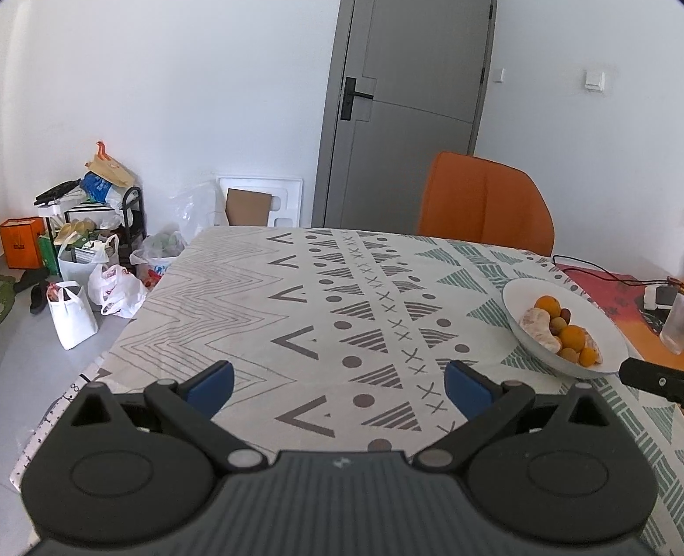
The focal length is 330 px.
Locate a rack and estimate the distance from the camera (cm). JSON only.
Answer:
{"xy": [142, 220], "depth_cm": 161.6}

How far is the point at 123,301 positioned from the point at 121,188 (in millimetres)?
624

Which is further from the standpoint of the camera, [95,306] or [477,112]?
[477,112]

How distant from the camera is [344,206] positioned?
179.5cm

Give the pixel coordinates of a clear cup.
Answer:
(676, 321)

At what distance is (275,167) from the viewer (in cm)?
164.6

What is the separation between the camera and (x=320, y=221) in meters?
1.821

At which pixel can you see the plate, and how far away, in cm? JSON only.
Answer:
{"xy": [519, 296], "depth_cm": 40.3}

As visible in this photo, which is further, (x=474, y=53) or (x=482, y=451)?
(x=474, y=53)

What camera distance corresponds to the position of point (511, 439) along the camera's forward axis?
59mm

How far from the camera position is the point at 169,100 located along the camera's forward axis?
135.2 centimetres

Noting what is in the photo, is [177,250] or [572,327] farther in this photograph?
[177,250]

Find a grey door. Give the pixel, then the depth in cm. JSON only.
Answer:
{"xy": [404, 108], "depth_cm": 156.6}

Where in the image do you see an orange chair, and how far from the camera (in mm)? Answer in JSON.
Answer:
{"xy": [485, 203], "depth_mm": 885}

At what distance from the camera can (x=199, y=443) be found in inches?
2.40

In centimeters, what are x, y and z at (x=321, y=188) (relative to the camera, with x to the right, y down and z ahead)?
(-10.9, -48.9, 172.6)

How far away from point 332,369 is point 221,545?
257mm

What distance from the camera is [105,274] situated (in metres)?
1.200

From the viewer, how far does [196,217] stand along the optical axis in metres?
1.501

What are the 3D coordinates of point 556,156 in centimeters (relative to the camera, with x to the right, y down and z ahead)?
(89.5, -51.5, 107.4)

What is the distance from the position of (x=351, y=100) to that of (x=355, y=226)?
71.9cm
